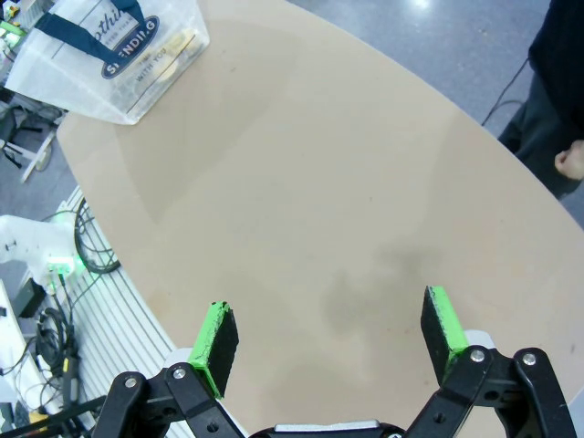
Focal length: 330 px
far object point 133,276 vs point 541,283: Point 133,276
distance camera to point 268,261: 49.9 cm
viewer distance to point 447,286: 43.1 cm
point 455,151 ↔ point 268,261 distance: 33.5 cm
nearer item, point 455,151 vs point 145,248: Point 455,151
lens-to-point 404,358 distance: 42.7 cm
